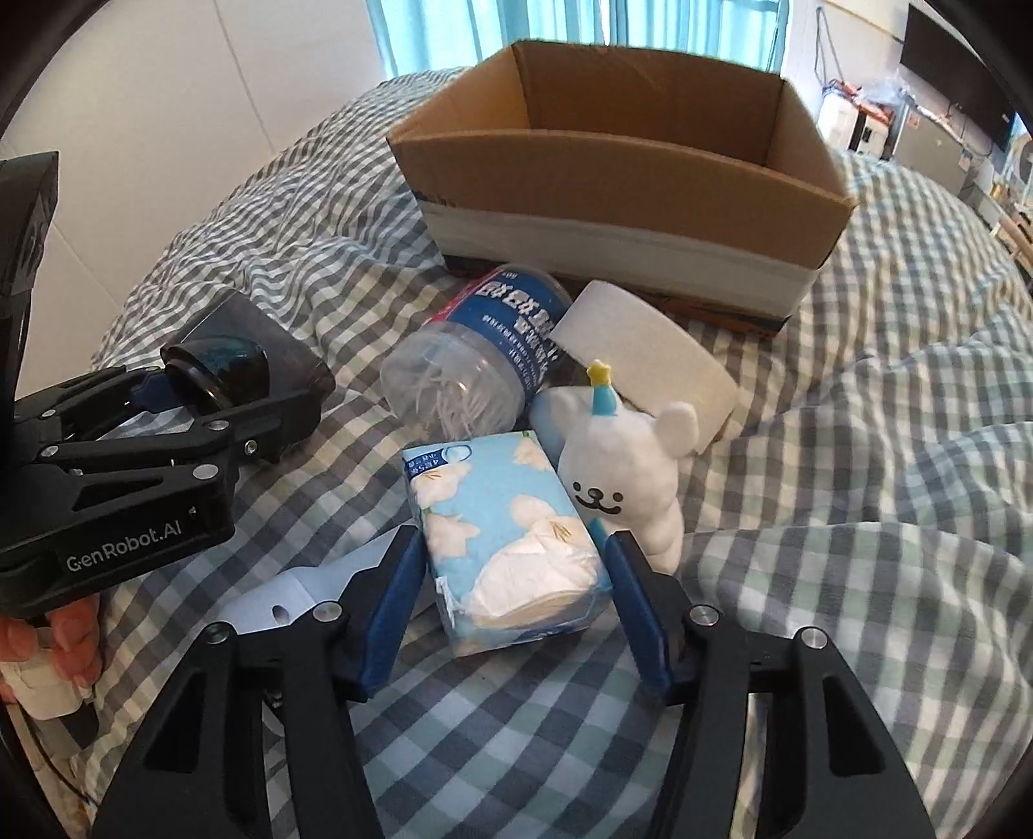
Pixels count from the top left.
1. Measured from the white tape roll, is the white plush bear up or down in the camera frame?
down
2. Along the camera's axes, how far is it from the light blue tissue pack near (504, 536) to the white plush bear near (620, 485) in each of left/right, up/down and forward/back? In centimeters, please.
right by 3.6cm, up by 1.3cm and forward by 1.3cm
3. Does the light blue tissue pack come in wider than 9cm? (yes/no)
no
